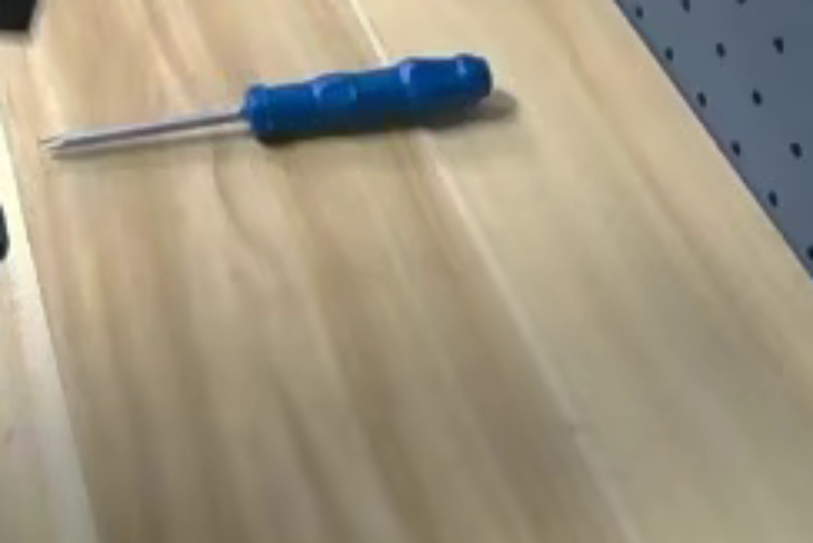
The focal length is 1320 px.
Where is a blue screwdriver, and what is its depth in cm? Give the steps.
Pixel: (428, 88)
Edge pixels: (49, 149), (490, 81)
Span in pixels = sqrt((490 - 49)**2 + (149 - 81)**2) = 446 px
True span ~ 15.2 cm
Distance from the camera = focal length * true span / span in pixels = 1320 * 15.2 / 446 = 45.0 cm
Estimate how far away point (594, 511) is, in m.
0.359
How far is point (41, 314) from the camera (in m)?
0.395
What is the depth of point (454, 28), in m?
0.499
